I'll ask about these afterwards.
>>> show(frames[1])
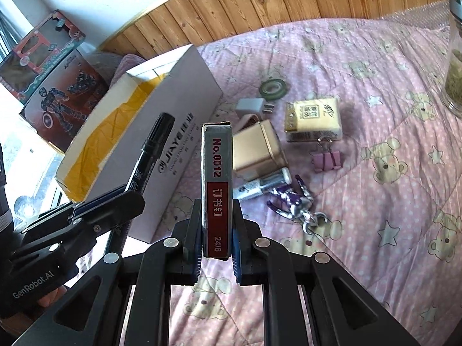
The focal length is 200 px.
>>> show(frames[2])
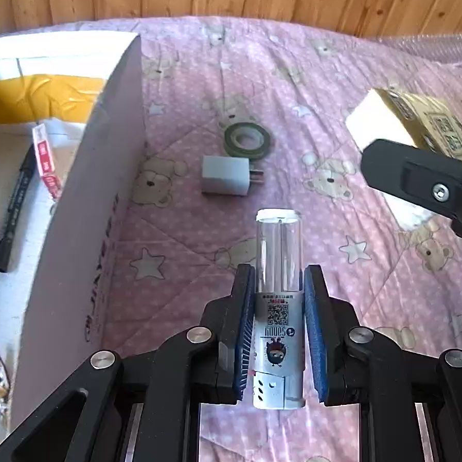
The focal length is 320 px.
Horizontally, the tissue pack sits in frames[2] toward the right.
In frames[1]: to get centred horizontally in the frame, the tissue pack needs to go left.
